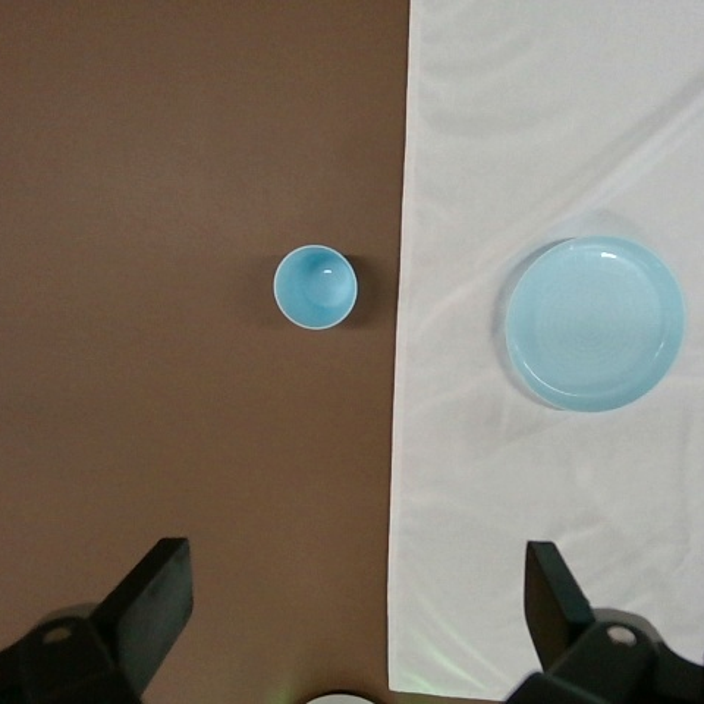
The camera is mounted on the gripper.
How wide must the gripper open to fit around the blue plate?
1: 39 centimeters
2: 19 centimeters
2: 19 centimeters
